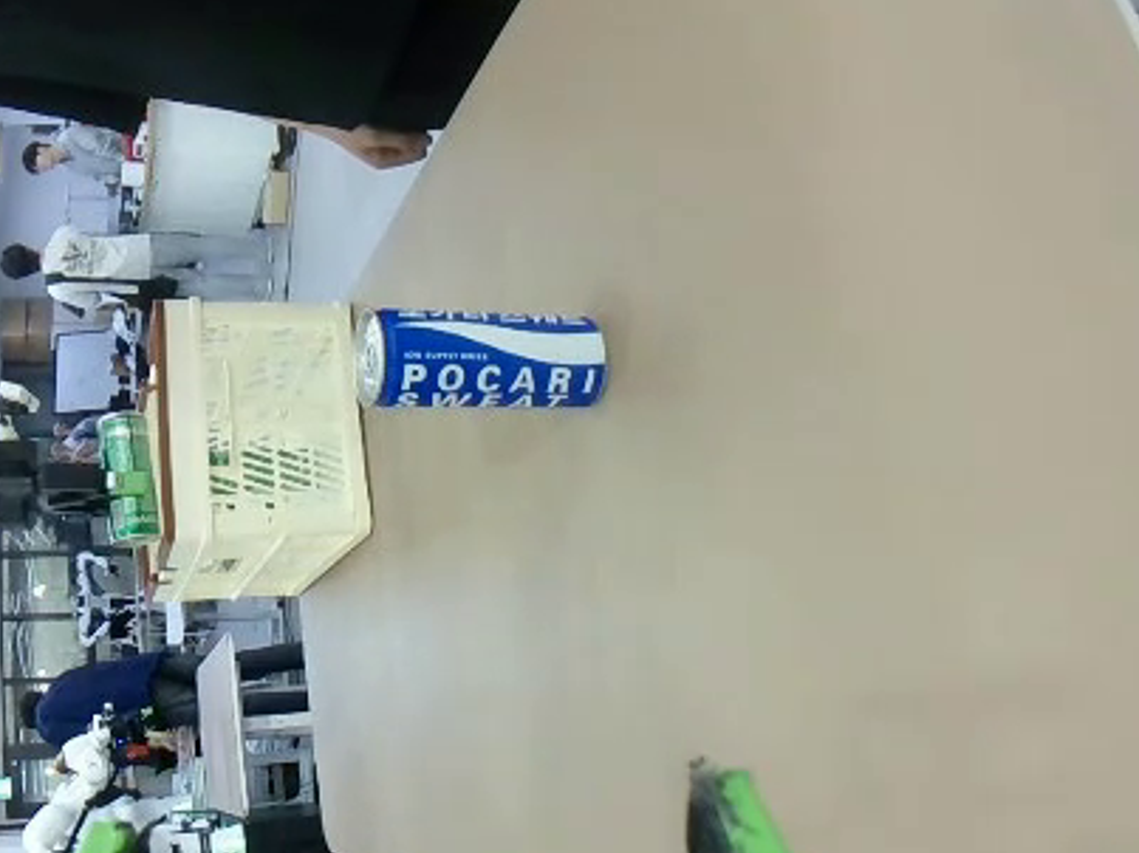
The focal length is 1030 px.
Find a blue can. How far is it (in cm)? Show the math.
Location: (484, 362)
Edge pixels: (483, 314), (483, 408)
Apparent span = 408 - 314 = 94 px
Real span: about 4.8 cm
Depth = focal length * real span / apparent span = 1030 * 4.8 / 94 = 52.6 cm
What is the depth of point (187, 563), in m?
0.937
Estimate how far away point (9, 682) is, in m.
5.539
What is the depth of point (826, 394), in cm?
40.2
